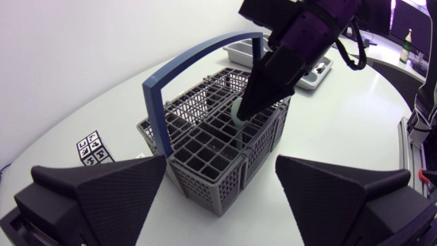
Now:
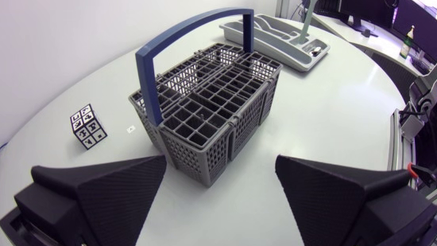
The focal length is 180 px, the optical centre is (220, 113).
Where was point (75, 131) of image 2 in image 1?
[82, 159]
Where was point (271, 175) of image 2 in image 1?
[284, 199]
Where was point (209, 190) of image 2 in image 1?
[220, 219]
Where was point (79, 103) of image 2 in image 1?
[85, 128]
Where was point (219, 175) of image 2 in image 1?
[233, 202]
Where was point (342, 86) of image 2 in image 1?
[349, 101]
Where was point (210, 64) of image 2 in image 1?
[220, 91]
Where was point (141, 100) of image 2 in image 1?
[149, 129]
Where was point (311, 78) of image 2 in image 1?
[318, 95]
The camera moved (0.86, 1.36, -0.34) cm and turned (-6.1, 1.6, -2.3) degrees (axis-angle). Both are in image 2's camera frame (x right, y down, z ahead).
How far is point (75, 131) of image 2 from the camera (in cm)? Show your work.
Match in image 1: (82, 159)
Lens distortion: too large to triangulate
Estimated depth: about 26.5 cm
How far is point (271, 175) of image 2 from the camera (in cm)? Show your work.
Match in image 1: (284, 199)
Lens distortion: too large to triangulate
Estimated depth: about 28.1 cm
